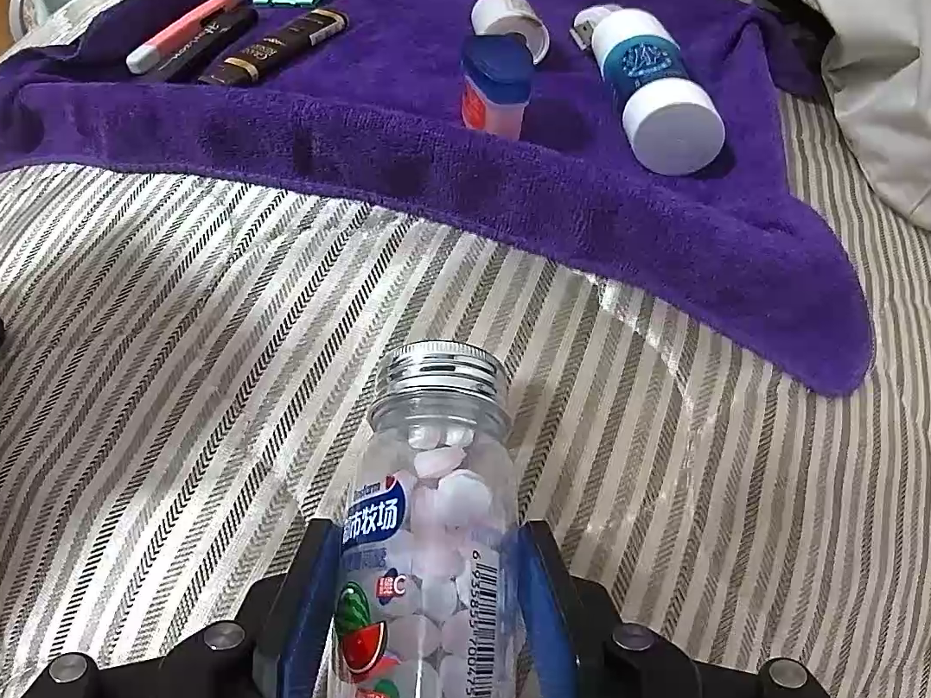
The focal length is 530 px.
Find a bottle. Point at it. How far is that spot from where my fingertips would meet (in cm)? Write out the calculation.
Where the fingertips would meet: pixel (433, 546), depth ≈ 12.9 cm
Bottle: pixel (424, 598), depth ≈ 9.1 cm
Forward = object depth - fingertip depth = 9.1 - 12.9 = -3.8 cm
Right of the fingertips ≈ -0.2 cm
Down from the fingertips ≈ -0.1 cm
Total distance = sqrt(forward^2 + right^2 + down^2) = sqrt((-3.8)^2 + (-0.2)^2 + (-0.1)^2) = 3.8 cm
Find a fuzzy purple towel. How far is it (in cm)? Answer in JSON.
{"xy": [362, 118], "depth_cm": 13.5}
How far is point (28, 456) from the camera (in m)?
0.133
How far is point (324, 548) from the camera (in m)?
0.100
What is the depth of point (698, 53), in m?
0.204
